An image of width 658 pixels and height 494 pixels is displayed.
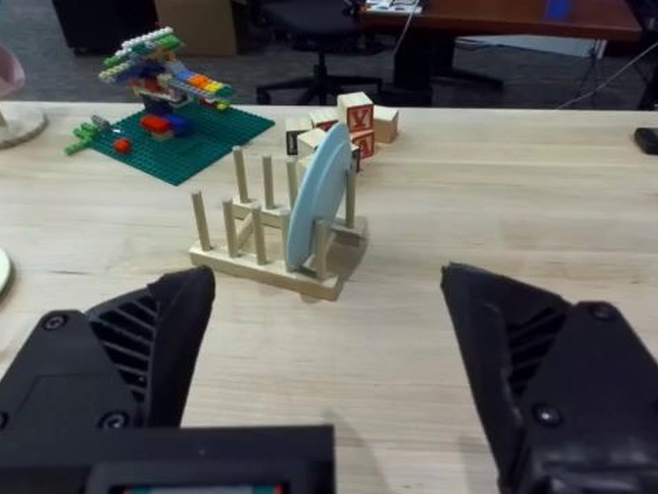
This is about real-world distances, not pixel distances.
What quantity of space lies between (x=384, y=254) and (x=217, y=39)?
2.990 m

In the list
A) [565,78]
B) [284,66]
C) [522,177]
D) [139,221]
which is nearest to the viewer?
[139,221]

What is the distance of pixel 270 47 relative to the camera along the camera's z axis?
10.532 feet

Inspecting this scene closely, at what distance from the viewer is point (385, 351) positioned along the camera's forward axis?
0.350 metres

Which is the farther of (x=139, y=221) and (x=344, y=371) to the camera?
(x=139, y=221)

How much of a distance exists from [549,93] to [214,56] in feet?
6.406

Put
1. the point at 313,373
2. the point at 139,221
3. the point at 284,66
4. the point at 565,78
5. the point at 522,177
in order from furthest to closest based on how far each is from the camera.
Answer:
the point at 284,66
the point at 565,78
the point at 522,177
the point at 139,221
the point at 313,373

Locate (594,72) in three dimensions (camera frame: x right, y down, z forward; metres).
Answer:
(1.387, -0.917, 2.619)

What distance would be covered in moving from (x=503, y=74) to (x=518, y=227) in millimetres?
2562

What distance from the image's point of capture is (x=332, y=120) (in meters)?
0.540

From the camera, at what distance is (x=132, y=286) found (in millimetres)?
399

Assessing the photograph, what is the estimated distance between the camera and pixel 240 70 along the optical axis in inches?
115.12

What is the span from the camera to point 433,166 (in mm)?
531

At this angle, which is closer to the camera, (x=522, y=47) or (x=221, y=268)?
(x=221, y=268)

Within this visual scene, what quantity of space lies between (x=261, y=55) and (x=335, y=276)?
3013mm

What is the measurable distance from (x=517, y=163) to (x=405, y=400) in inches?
12.53

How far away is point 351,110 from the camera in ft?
1.661

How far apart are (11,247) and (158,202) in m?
0.130

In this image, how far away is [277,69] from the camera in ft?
9.633

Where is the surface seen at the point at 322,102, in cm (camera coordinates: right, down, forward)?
(-3.1, -72.1, 248.7)

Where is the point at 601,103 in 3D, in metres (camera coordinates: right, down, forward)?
(1.301, -0.687, 2.399)

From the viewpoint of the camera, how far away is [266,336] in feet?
1.185
